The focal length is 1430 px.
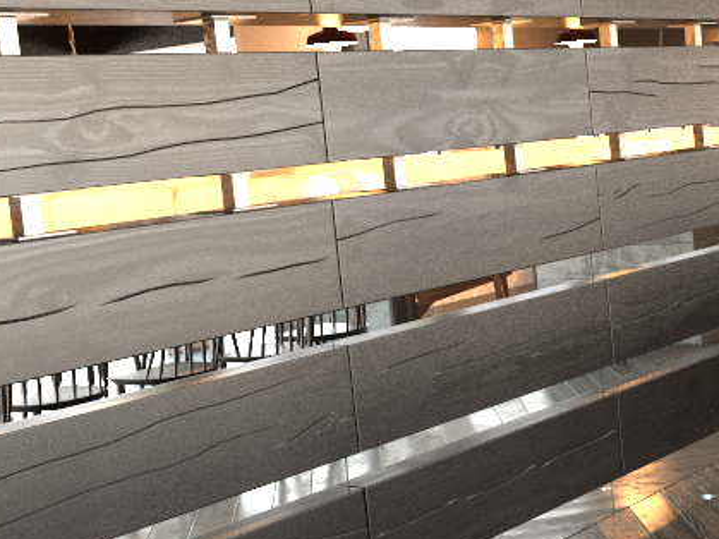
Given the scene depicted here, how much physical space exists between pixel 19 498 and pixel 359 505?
999 mm

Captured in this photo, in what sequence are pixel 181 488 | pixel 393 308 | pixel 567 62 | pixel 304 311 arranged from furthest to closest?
pixel 567 62
pixel 393 308
pixel 304 311
pixel 181 488

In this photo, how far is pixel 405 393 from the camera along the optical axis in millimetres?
4010

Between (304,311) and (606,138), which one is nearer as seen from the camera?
(304,311)

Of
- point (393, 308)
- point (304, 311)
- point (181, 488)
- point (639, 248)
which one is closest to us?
point (181, 488)

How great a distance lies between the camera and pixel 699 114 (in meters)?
5.17

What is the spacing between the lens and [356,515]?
3.87 meters

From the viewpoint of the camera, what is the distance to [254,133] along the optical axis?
363 centimetres

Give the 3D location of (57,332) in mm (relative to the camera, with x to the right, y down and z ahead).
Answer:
(-621, 133, 3237)

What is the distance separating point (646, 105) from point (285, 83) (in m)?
1.68

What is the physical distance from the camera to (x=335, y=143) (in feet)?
12.6

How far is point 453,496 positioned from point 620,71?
1.60 meters

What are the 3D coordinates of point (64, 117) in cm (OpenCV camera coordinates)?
(-61, -33, 326)

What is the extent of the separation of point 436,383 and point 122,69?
1.30 m

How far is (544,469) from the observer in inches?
175

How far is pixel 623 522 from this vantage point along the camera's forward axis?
4.71m

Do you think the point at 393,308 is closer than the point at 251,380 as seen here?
No

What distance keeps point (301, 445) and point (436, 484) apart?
21.2 inches

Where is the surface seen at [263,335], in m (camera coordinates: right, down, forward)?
(-0.23, 0.17, 3.72)

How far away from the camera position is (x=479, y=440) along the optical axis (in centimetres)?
429

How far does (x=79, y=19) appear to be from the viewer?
351cm

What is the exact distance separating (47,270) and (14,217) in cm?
19

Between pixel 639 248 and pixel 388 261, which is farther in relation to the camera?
pixel 639 248
